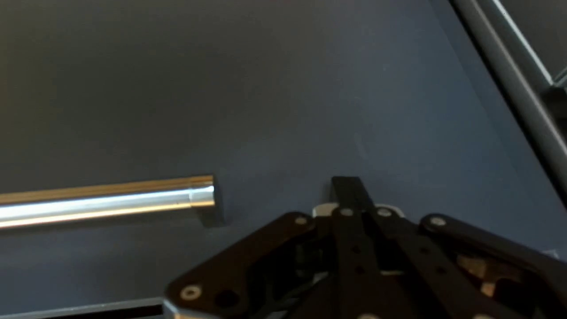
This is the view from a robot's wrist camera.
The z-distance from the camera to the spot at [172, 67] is 24.0 cm.
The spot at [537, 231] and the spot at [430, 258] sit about 13.4 cm from each other.
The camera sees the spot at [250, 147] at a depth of 20.6 cm.
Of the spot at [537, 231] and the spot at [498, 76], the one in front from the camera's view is the spot at [537, 231].
